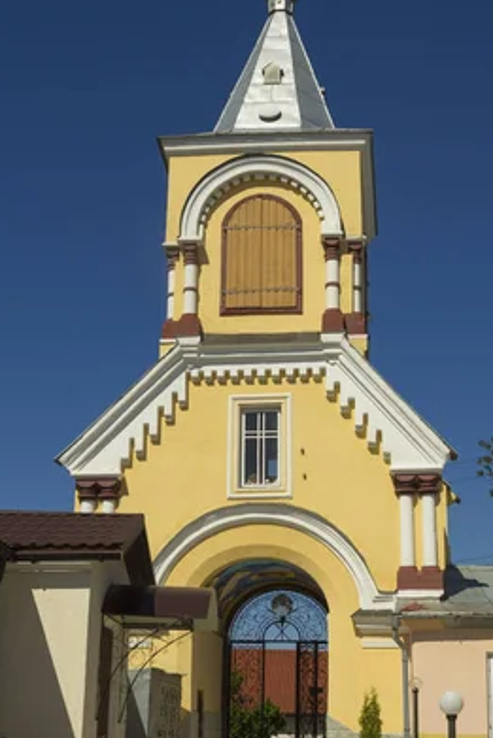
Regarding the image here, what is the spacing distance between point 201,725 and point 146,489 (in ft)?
16.0

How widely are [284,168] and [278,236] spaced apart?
1.52 m

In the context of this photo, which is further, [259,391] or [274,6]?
[274,6]

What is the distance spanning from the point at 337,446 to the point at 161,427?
361 cm

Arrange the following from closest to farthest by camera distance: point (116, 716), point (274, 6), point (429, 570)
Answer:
point (116, 716) < point (429, 570) < point (274, 6)

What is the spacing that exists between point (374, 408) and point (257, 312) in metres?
3.58

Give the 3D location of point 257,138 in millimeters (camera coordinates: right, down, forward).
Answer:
(252, -5079, 25513)

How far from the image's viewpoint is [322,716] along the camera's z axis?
30.6 meters

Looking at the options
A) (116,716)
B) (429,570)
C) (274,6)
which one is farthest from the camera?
(274,6)

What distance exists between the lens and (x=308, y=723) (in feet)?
98.5

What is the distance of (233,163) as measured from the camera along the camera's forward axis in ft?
83.4

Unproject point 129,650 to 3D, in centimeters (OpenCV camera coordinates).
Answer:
(-161, 387, 1572)

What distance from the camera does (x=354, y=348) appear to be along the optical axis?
23.3 meters

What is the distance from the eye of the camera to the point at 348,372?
22.9m

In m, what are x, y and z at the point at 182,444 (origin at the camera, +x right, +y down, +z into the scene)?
(-1.29, 1.52, 23.11)

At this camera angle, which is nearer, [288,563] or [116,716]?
[116,716]

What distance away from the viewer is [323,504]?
22.2 m

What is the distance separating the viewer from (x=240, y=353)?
77.1 ft

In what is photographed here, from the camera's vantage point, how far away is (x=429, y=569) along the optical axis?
69.2 feet

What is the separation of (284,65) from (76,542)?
695 inches

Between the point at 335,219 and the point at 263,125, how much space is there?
3.33 metres

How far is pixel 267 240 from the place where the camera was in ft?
82.1
